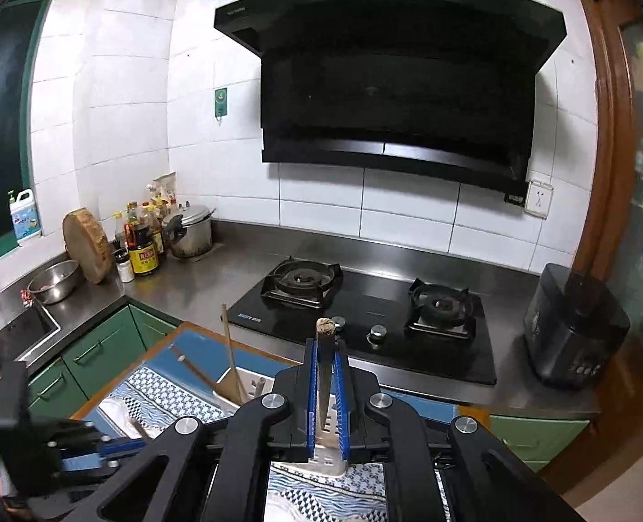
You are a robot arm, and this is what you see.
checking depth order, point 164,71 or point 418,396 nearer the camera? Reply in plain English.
Closer: point 418,396
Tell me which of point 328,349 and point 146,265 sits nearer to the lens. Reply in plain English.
Point 328,349, by the look of it.
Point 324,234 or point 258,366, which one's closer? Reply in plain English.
point 258,366
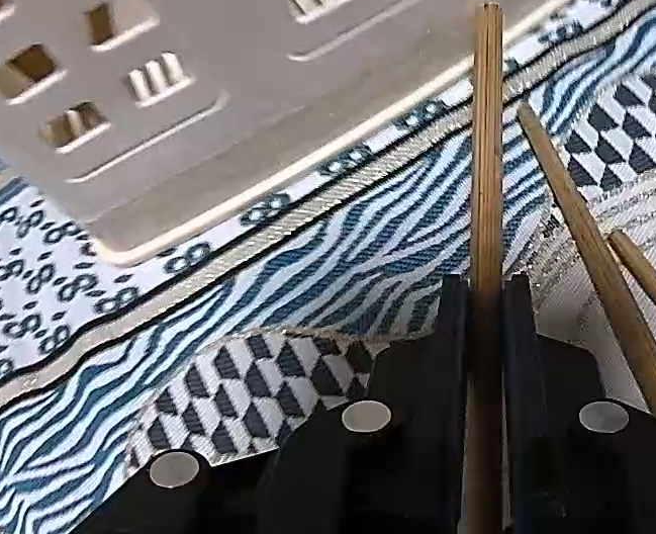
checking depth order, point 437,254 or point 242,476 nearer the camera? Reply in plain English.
Closer: point 242,476
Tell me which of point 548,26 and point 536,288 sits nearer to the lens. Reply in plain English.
Point 536,288, by the look of it.
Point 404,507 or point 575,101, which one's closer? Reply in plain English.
point 404,507
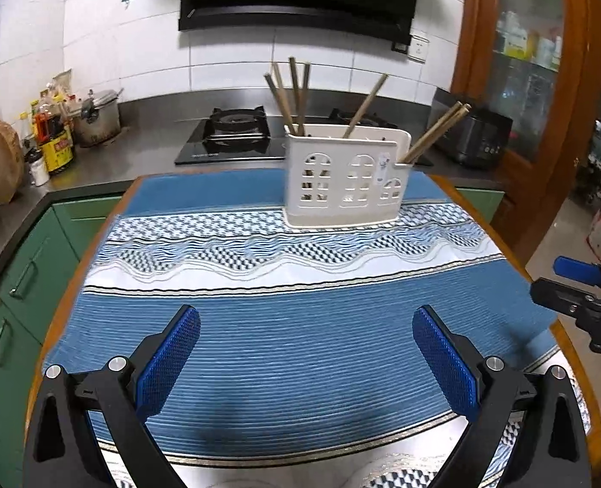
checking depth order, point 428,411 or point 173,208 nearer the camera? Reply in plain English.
Closer: point 428,411
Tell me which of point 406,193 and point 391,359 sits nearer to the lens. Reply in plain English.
Point 391,359, by the look of it.
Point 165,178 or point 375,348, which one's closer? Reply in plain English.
point 375,348
